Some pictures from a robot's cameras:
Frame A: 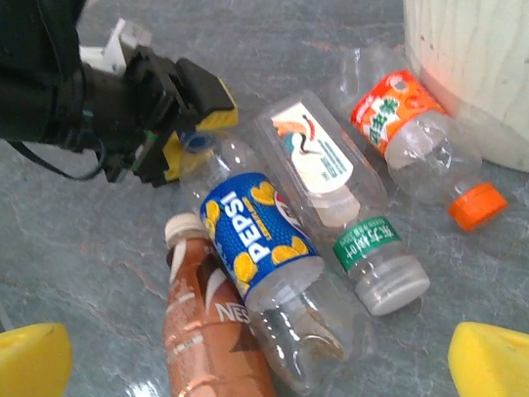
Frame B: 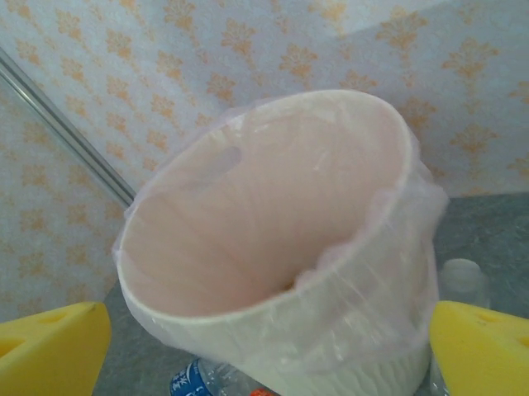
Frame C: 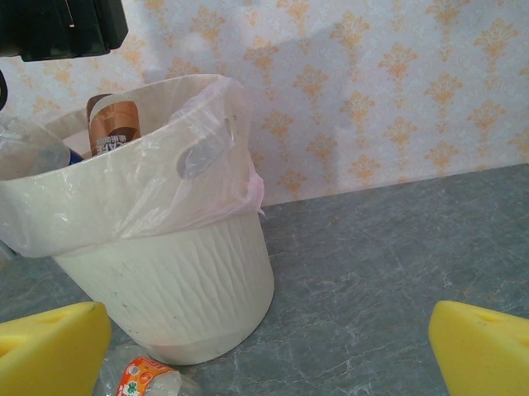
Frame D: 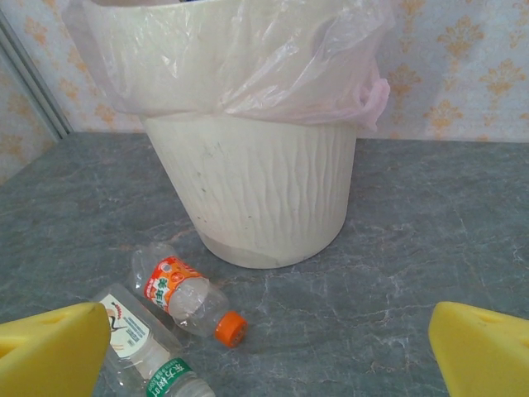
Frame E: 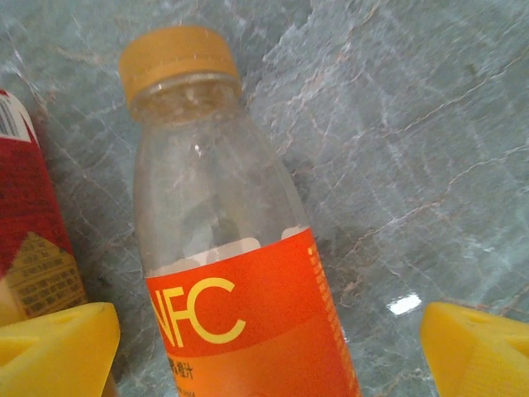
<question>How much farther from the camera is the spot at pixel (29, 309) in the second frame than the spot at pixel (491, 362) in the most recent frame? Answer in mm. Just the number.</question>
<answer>593</answer>
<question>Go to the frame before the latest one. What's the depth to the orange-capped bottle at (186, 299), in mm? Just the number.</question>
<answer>323</answer>
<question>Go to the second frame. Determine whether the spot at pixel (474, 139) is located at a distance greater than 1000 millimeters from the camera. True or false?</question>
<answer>false</answer>
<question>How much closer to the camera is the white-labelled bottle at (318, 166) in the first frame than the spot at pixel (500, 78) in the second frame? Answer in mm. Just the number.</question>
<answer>158</answer>
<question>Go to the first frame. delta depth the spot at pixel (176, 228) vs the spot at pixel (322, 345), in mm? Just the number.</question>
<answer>55</answer>
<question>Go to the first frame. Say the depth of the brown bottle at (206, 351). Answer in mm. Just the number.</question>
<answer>212</answer>
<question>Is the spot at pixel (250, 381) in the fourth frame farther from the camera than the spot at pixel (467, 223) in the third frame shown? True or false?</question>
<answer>false</answer>
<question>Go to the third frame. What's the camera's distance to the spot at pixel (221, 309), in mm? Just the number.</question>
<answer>369</answer>
